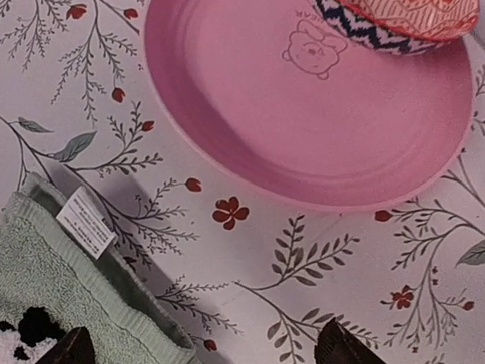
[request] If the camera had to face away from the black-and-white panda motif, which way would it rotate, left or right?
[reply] Right
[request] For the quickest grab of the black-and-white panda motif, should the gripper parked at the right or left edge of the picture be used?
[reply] Left
